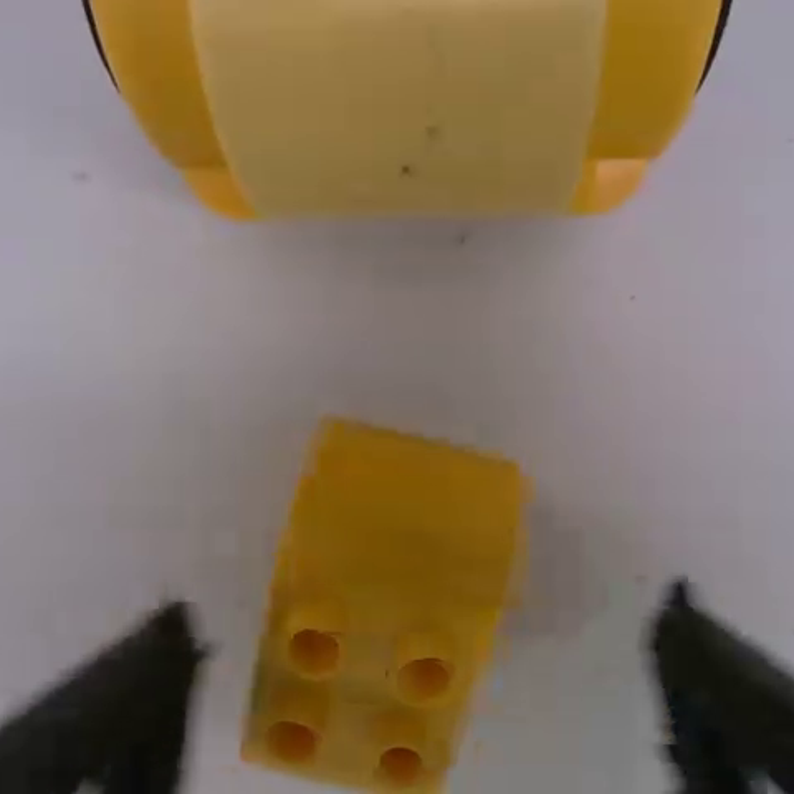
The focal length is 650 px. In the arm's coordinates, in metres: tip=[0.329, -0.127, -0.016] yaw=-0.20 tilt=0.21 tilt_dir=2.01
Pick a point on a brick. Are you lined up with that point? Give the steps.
Brick: pixel (397, 563)
Where the gripper would land: (414, 637)
Offset right in the picture ≈ -0.002 m
Offset up in the picture ≈ 0.015 m
Picture right, in the arm's axes = (cos(yaw), sin(yaw)) = (cos(-0.20), sin(-0.20)) = (0.980, -0.199)
Picture up, in the arm's axes = (-sin(yaw), cos(yaw)) = (0.199, 0.980)
Move = offset right * picture right + offset up * picture up = -0.002 * (0.980, -0.199) + 0.015 * (0.199, 0.980) = (0.001, 0.015) m
New position = tip + move = (0.329, -0.127) + (0.001, 0.015) = (0.330, -0.112) m
Length of the move = sqrt(0.001^2 + 0.015^2) = 0.015 m
Lined up (within 0.02 m)? 0.015 < 0.02, so yes
